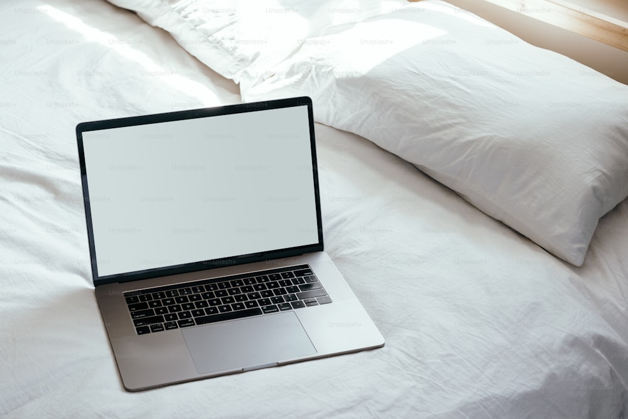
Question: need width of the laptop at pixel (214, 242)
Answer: Approximately 1.2 feet.

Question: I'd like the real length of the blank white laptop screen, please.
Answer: Approximately 1.1 feet.

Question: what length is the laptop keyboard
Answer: Approximately 0.9 feet.

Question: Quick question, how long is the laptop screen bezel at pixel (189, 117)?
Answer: Approximately 1.1 feet.

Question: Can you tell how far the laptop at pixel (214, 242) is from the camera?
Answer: Approximately 4.7 feet.

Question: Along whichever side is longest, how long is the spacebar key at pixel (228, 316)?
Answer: Approximately 0.3 feet.

